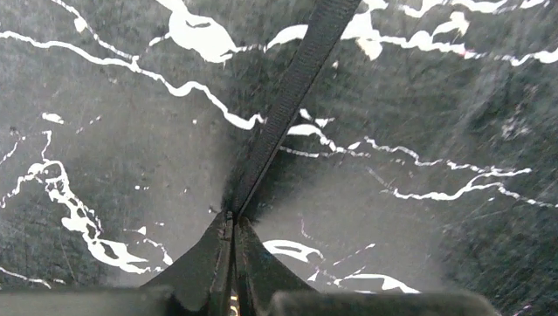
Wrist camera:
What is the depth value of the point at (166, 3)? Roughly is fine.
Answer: 11 centimetres.
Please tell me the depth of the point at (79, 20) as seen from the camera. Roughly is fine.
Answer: 11 centimetres.
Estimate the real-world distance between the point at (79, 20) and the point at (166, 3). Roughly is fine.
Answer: 3 centimetres.
